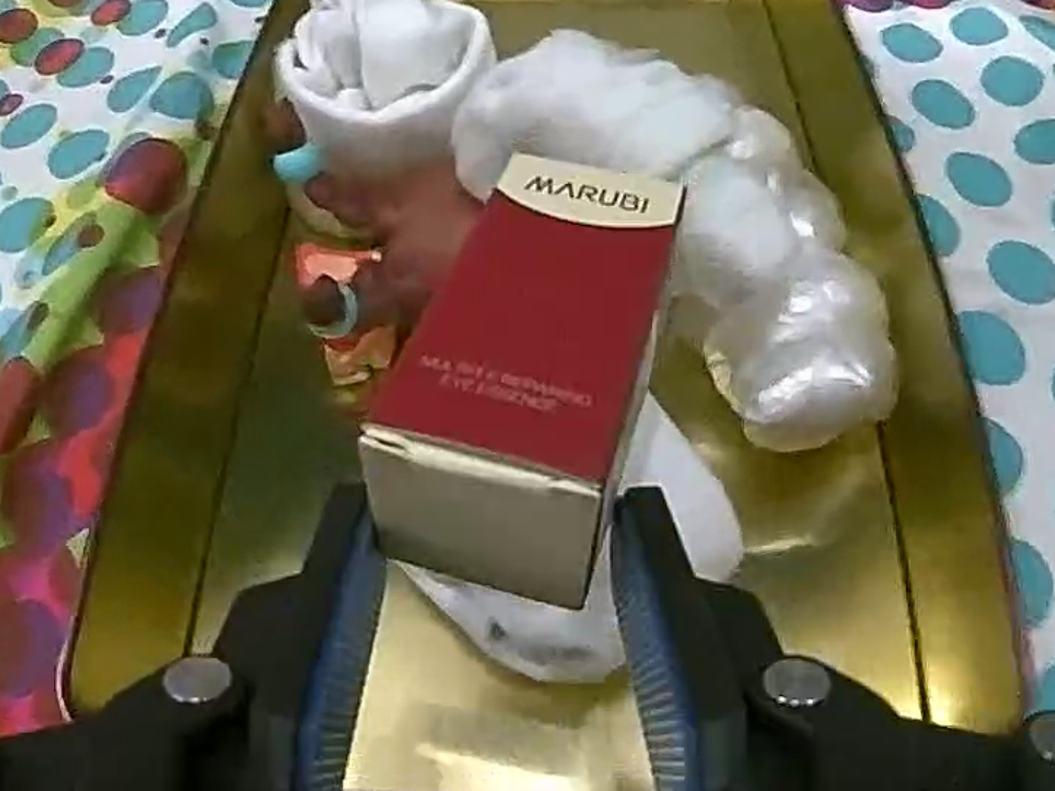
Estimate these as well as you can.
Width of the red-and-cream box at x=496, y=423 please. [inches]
It's about 1.1 in across.
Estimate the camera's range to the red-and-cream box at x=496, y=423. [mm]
Approximately 98 mm.
